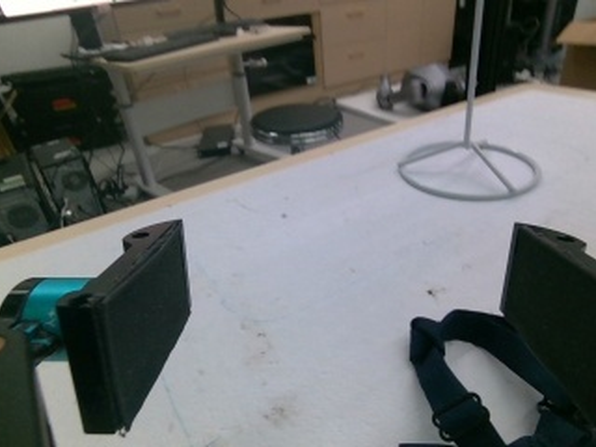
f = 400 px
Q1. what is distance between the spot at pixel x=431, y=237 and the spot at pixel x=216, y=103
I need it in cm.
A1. 179.6 centimetres.

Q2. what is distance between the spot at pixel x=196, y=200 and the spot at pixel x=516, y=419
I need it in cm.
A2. 32.5 centimetres.

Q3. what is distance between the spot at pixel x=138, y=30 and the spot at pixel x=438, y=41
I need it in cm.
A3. 244.7 centimetres.

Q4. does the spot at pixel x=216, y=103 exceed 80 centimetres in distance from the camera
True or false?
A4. True.

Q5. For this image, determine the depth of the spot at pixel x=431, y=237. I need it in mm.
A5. 318 millimetres.

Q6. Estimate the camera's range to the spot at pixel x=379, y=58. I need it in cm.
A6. 313.1 centimetres.

